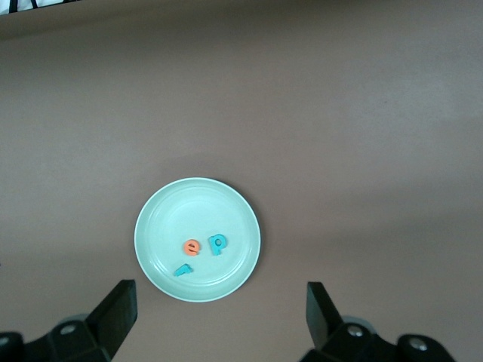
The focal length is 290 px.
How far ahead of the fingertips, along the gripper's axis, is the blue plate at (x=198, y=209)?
31.1 cm
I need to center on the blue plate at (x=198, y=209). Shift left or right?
left
